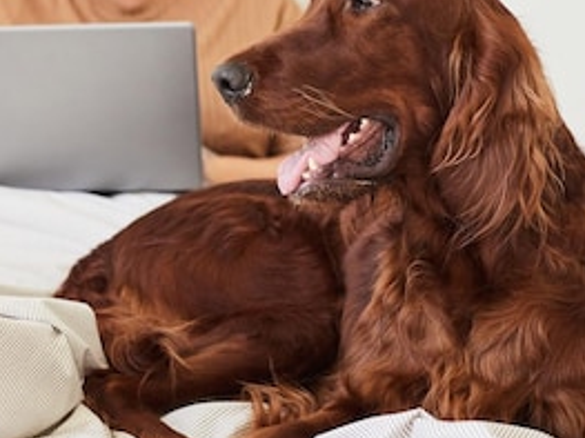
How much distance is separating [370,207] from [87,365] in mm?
353

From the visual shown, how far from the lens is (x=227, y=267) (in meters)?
1.80

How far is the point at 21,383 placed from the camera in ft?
5.05

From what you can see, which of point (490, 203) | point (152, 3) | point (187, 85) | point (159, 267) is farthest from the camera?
point (152, 3)

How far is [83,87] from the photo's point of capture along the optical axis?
7.30 feet

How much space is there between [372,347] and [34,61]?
83cm

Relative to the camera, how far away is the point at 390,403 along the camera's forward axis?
1.60 meters

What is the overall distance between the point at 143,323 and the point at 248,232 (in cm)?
16

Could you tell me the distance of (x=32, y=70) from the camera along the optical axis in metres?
2.23

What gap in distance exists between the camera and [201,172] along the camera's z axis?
229cm

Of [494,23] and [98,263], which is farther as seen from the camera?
[98,263]

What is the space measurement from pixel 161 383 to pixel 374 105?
1.37 ft

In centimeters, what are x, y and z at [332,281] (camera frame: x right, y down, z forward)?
(4, 7, 178)

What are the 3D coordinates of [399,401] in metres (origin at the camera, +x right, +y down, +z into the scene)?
(0.10, 0.18, 1.60)

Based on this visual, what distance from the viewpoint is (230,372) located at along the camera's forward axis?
5.76ft

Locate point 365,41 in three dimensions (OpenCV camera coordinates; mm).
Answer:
(70, -170, 1546)

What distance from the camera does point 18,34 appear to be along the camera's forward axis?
2222 millimetres

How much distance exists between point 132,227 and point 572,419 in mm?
594

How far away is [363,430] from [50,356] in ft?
1.08

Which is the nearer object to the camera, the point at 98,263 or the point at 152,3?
the point at 98,263

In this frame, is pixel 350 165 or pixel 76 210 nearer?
pixel 350 165

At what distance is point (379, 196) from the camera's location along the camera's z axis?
1.61 m

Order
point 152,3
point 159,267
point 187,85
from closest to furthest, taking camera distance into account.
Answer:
1. point 159,267
2. point 187,85
3. point 152,3
